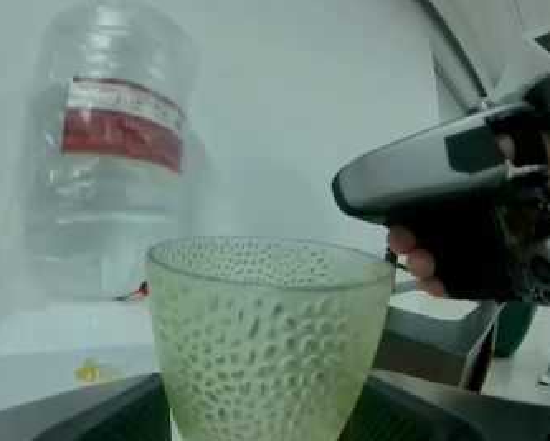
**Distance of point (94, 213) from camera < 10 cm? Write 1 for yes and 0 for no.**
0

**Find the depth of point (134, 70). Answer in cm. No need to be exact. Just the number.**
27

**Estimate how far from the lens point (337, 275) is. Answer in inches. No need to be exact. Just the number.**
4

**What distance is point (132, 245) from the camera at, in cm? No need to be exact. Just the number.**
28

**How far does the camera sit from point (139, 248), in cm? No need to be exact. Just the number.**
29

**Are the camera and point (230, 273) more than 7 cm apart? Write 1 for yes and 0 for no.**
1

